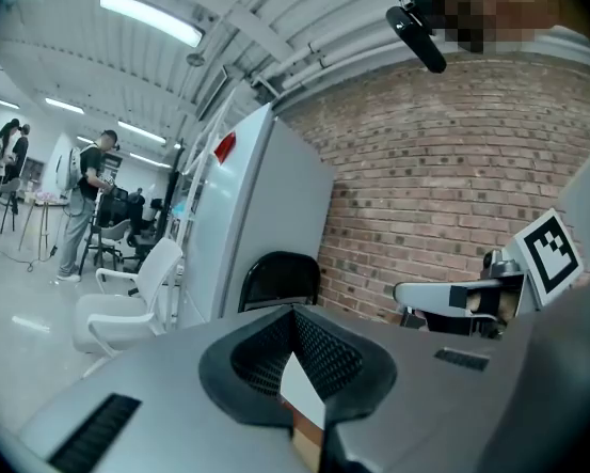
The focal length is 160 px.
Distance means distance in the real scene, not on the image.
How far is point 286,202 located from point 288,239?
16.5cm

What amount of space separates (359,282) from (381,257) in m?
0.171

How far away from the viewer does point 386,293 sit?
2.285ft

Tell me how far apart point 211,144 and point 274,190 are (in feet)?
2.341

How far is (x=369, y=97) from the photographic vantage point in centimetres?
91.1

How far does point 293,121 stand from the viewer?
1.499m

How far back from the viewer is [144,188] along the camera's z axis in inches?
145.07

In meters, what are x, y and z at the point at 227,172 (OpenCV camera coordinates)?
(-0.281, -0.264, 0.612)

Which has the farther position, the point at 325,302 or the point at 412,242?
the point at 325,302

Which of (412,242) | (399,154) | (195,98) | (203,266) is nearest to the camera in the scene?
(203,266)

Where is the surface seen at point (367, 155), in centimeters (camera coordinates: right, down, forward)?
(45.1, -49.6, 87.8)

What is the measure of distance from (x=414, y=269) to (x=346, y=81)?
1.661m

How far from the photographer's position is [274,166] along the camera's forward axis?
602 millimetres

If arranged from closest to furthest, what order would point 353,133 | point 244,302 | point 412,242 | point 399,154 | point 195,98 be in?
point 244,302, point 412,242, point 399,154, point 353,133, point 195,98

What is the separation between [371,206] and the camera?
32.36 inches

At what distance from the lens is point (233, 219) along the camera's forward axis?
50.9 cm

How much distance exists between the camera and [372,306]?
2.378 ft

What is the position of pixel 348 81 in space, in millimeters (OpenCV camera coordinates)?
(501, -1421, 1080)

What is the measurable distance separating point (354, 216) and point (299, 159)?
0.442 metres

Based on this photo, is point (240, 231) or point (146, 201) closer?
point (240, 231)

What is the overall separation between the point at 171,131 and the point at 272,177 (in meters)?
4.356

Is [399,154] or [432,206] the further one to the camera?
[399,154]

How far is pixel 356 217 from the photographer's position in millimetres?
871
